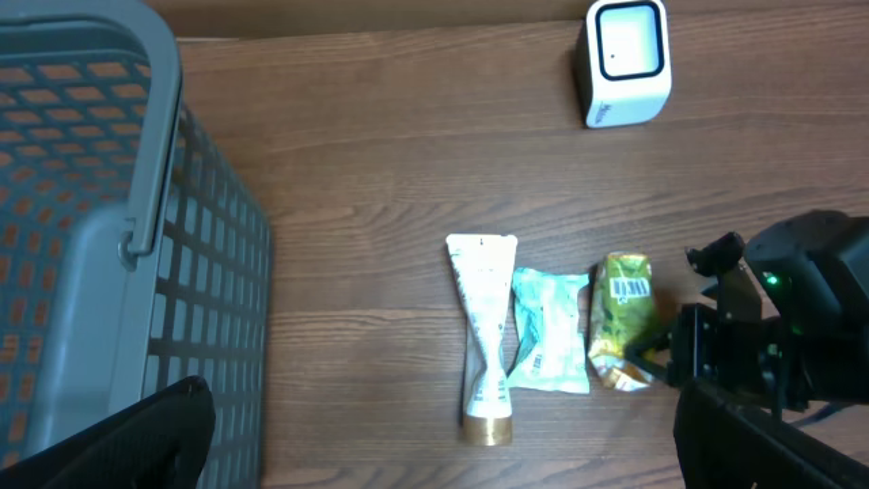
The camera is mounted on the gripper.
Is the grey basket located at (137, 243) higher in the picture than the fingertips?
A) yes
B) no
A
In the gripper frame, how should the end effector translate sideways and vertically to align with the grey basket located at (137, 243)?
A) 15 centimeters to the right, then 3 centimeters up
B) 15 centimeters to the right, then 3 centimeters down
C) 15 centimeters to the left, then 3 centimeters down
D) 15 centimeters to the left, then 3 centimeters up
C
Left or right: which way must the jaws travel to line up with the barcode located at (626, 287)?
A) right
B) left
A
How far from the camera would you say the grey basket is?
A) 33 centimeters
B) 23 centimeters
B
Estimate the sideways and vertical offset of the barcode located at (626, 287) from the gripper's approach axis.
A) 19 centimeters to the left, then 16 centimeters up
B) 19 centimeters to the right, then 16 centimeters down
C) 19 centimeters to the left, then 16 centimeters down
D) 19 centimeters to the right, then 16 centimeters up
B
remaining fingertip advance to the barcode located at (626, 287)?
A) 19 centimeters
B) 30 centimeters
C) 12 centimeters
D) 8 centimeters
B
